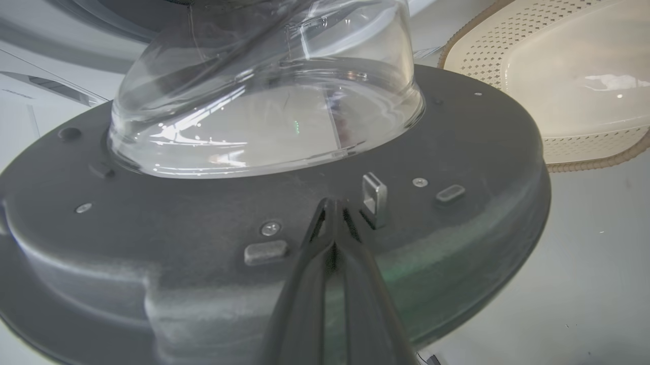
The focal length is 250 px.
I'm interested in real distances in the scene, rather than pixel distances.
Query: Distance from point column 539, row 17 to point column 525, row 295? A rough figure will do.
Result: 50 centimeters
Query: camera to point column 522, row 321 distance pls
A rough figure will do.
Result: 52 centimeters
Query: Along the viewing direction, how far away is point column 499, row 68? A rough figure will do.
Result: 42 centimeters
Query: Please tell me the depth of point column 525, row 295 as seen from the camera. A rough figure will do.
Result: 51 centimeters
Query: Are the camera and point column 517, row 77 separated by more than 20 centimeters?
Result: Yes
